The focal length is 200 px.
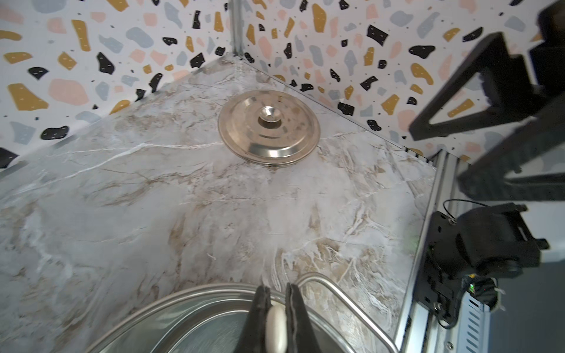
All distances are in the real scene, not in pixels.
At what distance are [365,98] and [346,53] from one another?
0.127m

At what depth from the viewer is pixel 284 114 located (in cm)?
51.9

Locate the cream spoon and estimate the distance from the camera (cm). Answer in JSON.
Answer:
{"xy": [275, 326], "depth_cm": 7.6}

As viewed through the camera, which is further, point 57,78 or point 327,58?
point 327,58

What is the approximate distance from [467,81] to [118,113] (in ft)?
2.018

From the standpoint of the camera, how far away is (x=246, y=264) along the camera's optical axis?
33.6cm

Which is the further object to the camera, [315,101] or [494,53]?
[315,101]

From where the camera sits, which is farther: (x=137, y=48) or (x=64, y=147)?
(x=137, y=48)

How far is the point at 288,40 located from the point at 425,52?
1.190 feet

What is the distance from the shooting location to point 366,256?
14.62 inches

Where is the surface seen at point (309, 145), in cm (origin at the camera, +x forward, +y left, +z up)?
(48.9, -7.5, 8.7)

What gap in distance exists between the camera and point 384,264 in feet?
1.211

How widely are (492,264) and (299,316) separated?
35.3 centimetres

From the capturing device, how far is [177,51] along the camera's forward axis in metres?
0.545

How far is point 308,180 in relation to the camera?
0.441 metres

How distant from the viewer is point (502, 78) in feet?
0.482

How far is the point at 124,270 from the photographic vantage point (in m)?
0.308

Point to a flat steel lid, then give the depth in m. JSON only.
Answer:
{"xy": [268, 128], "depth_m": 0.486}

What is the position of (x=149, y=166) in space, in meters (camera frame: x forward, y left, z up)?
(0.406, 0.264, 0.032)
